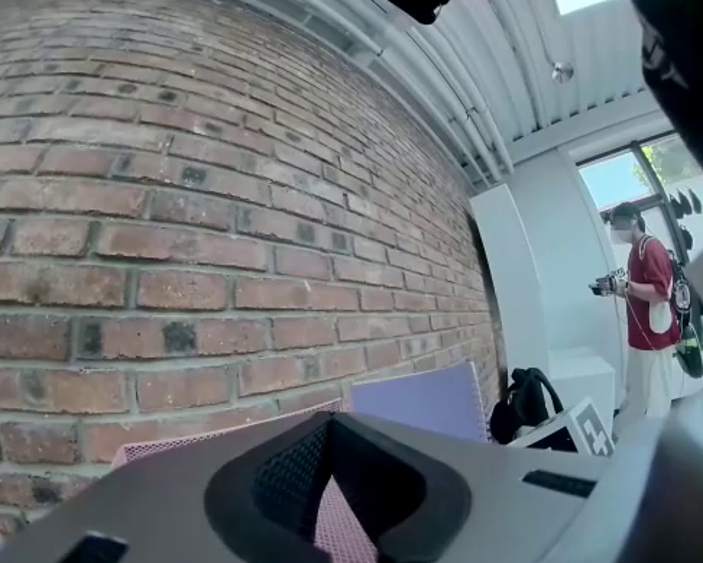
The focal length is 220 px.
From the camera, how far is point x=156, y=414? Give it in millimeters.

around 163mm

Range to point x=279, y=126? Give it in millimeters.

around 422mm

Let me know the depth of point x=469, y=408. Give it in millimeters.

around 204mm

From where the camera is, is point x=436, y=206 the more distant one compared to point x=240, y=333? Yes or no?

yes

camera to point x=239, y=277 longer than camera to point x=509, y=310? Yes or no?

no

